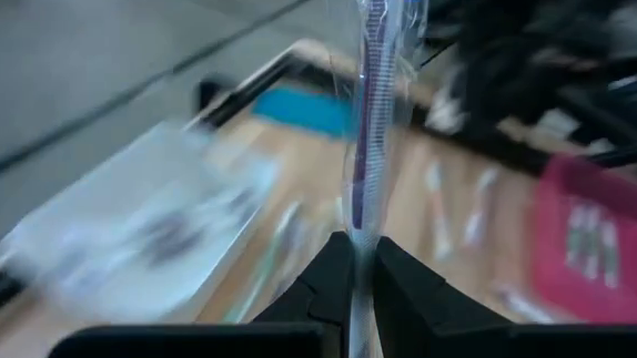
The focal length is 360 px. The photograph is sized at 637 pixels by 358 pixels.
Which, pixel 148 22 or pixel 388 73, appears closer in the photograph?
pixel 388 73

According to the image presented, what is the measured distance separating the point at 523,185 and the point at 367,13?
573 mm

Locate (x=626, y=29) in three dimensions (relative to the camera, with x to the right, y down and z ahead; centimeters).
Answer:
(77.5, -37.7, 88.5)

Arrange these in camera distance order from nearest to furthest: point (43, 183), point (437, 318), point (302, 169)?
point (437, 318), point (302, 169), point (43, 183)

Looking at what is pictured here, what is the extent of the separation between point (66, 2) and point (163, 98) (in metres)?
1.278

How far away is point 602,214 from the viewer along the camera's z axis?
1.748 feet

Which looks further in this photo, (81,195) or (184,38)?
(184,38)

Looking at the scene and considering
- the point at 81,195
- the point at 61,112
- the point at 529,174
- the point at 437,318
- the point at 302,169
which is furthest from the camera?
the point at 61,112

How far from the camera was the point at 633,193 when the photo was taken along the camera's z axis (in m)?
0.525

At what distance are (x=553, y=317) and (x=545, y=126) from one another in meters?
0.563

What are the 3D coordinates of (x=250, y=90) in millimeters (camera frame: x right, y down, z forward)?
(-109, -142, 581)

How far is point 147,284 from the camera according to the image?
33.4cm

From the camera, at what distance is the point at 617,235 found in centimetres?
51.6

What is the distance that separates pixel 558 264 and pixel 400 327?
412 millimetres

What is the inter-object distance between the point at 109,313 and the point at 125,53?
2.317m

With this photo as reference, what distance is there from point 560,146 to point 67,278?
0.777m

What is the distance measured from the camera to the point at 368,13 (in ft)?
0.295

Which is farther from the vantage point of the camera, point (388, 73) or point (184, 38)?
point (184, 38)

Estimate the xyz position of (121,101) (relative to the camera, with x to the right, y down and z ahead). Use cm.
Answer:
(-101.9, -40.2, 188.2)

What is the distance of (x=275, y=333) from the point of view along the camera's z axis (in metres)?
0.035

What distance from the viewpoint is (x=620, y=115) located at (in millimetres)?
675

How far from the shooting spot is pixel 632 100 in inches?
26.36

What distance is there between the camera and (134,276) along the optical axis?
334mm
